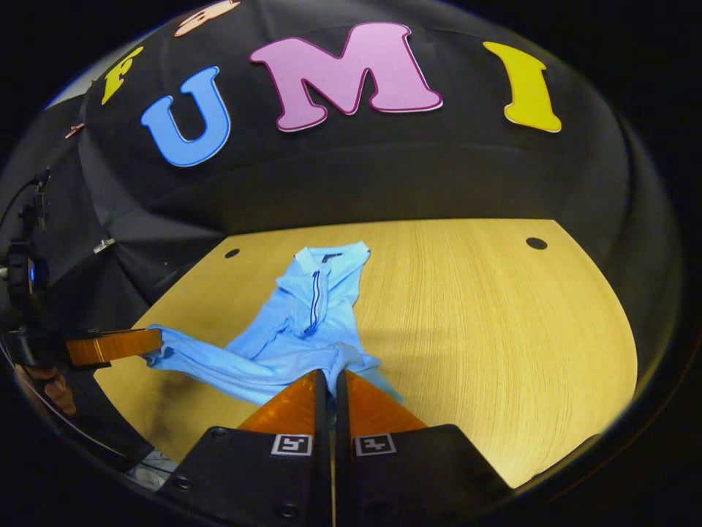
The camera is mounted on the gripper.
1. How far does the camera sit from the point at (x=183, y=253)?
77.9 cm.
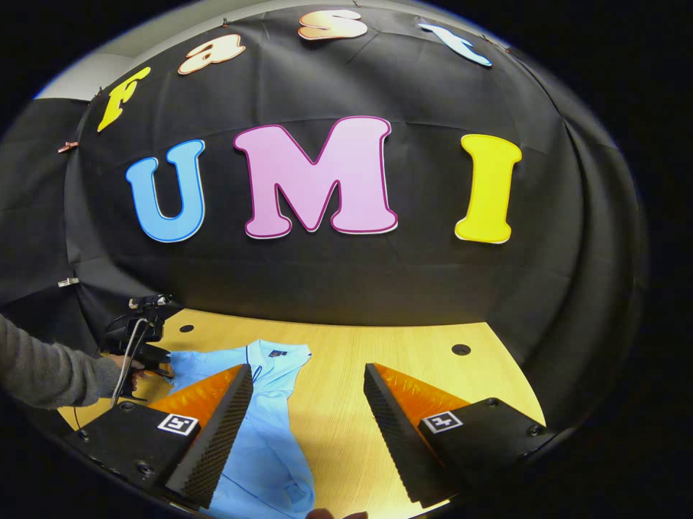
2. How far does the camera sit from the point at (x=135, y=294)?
62.1 cm.
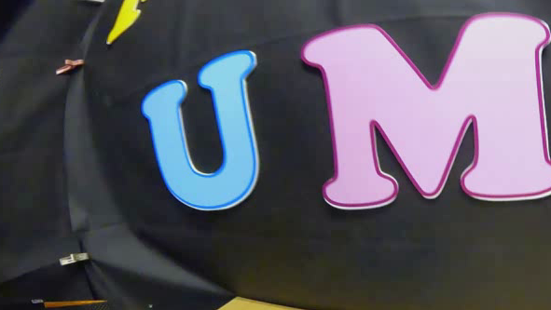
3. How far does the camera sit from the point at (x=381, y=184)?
41.4 cm.
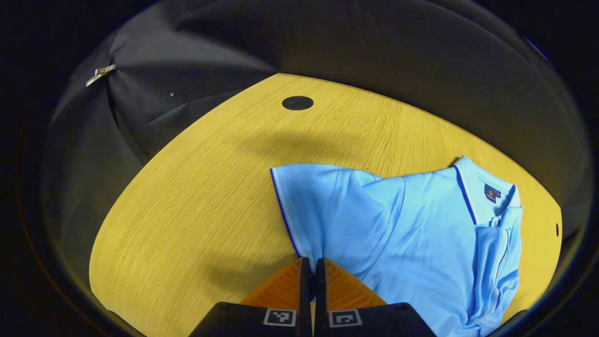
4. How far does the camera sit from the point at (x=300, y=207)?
17.1 cm.
